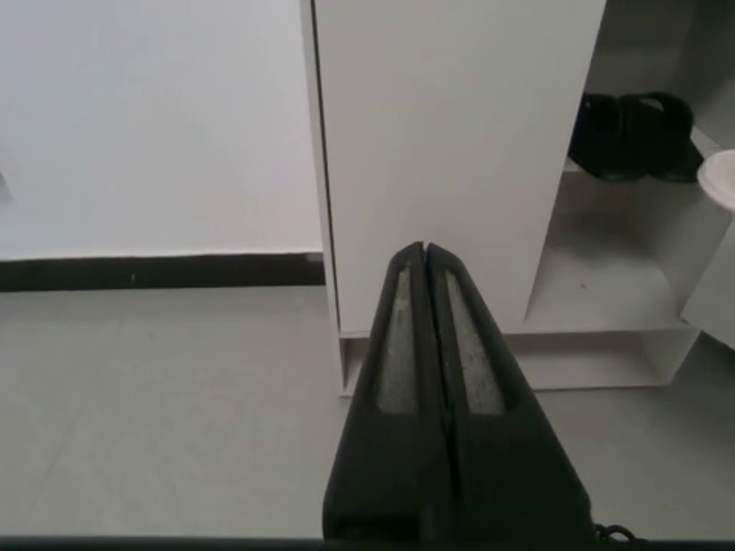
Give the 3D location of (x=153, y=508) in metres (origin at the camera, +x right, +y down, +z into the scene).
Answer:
(-0.284, 0.311, 0.675)

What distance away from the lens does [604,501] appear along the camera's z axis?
670 millimetres

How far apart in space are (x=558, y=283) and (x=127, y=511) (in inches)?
27.34

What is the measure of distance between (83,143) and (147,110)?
0.128m

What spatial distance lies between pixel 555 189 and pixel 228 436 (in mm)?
573

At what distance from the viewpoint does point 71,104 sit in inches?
30.95

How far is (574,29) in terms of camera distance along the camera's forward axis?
0.448 meters

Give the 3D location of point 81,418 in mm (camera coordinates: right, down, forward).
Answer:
(-442, 222, 791)

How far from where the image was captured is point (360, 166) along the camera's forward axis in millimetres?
522

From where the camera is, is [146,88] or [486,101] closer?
[486,101]

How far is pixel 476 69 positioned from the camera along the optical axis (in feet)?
1.532

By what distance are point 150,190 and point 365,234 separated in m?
0.489

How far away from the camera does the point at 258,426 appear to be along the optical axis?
2.531 ft

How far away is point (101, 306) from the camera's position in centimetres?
98.2

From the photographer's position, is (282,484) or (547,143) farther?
(282,484)

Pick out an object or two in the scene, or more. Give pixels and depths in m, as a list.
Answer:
- bottom shelf [601,283]: 0.780 m

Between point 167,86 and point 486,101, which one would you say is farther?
point 167,86

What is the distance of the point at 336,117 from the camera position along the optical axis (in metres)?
0.487
